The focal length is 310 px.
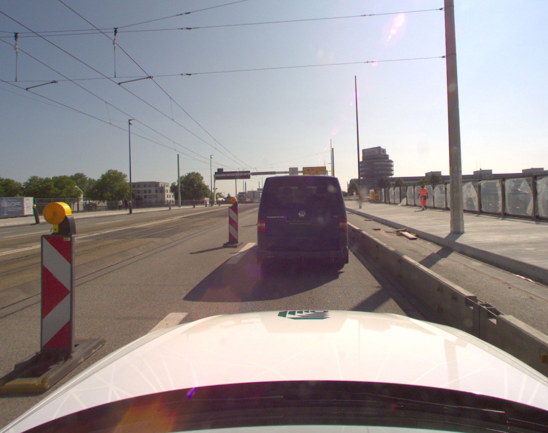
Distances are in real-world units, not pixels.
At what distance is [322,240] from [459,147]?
6932mm

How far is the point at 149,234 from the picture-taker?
38.0ft

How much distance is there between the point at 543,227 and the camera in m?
9.50

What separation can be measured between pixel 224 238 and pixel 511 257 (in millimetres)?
8332

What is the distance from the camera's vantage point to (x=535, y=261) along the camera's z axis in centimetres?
566

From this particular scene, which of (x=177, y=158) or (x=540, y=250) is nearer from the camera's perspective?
(x=540, y=250)

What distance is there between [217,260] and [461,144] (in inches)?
327

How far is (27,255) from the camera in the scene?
801cm

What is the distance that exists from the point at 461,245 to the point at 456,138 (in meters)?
3.71

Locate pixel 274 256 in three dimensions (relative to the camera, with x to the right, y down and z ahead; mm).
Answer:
(19, 727, 5843)

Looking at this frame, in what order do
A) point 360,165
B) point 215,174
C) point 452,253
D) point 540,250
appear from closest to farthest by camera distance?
1. point 540,250
2. point 452,253
3. point 360,165
4. point 215,174

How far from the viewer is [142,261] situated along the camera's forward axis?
7611mm

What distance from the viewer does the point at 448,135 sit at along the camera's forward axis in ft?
32.1

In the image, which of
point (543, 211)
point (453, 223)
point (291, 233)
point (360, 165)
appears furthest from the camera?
point (360, 165)

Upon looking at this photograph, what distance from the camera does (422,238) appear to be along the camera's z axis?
10.4 m

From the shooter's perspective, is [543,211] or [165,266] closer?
[165,266]

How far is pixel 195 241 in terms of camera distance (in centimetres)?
1058

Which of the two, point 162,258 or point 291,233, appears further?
point 162,258

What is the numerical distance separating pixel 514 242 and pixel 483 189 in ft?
32.3

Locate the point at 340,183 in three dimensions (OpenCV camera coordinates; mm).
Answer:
(1310, -642, 5900)

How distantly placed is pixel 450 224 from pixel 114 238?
11170 mm

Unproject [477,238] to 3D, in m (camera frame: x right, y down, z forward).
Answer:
(5.92, 0.61, 8.58)

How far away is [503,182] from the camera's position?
13.7 metres
